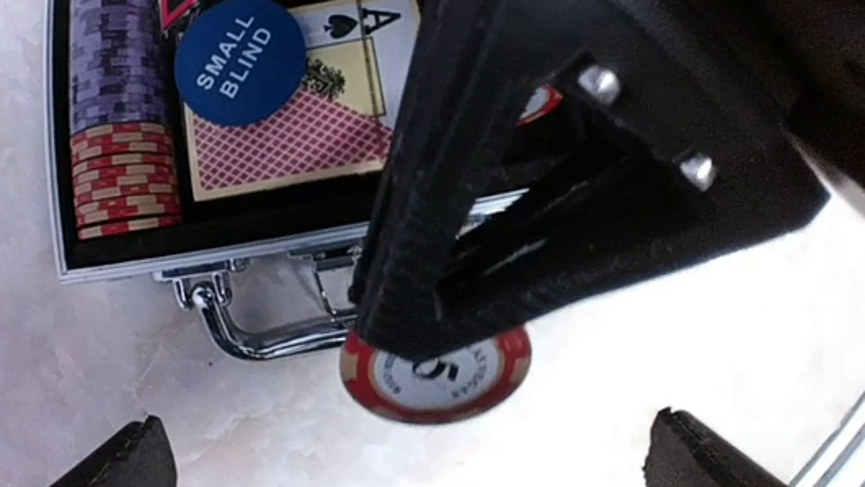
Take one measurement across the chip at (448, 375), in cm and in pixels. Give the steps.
Physical size ≈ 3.8 cm
Edge pixels: (343, 378), (524, 374)
Size in the image = √((524 − 343)² + (378 − 374)²) = 181 px
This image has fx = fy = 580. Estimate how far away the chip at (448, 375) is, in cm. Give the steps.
Distance from the camera = focal length × physical size ÷ size in the image = 580 × 3.8 ÷ 181 = 12.2 cm
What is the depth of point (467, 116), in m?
0.068
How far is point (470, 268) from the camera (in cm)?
10.0
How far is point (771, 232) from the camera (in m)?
0.075
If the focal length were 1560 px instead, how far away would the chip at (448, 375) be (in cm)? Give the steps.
Distance from the camera = focal length × physical size ÷ size in the image = 1560 × 3.8 ÷ 181 = 32.8 cm
